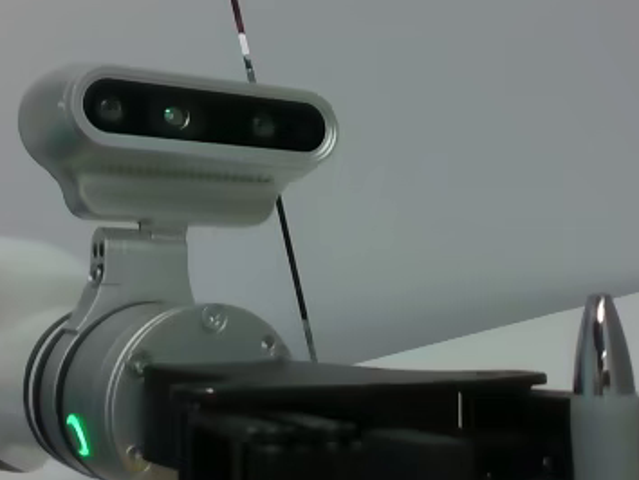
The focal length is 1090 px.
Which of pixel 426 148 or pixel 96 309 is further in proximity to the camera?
pixel 426 148

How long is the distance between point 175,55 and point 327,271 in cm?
18.6

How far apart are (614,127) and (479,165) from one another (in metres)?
0.097

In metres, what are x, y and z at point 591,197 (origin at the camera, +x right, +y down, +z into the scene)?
(0.193, -0.030, 0.774)

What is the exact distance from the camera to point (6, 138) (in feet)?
2.373

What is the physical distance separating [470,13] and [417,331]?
0.761 ft

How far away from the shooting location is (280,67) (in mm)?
741

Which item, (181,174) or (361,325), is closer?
(181,174)

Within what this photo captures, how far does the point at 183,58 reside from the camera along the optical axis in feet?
2.393

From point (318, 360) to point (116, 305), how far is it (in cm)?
50.2

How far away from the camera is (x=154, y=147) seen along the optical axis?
28.7cm

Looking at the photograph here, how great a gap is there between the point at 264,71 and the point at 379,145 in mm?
95

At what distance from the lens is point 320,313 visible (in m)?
0.795

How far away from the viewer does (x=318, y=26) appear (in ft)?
2.409

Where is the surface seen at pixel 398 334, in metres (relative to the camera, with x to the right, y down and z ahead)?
(0.058, 0.070, 0.803)

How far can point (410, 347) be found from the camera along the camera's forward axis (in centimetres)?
80.7

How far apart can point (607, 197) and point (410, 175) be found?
142mm

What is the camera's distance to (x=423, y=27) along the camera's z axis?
73.6 cm

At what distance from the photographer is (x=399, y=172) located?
0.765m

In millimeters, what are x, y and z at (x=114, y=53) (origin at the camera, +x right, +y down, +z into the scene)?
(-134, -122, 720)

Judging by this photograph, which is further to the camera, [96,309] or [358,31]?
[358,31]
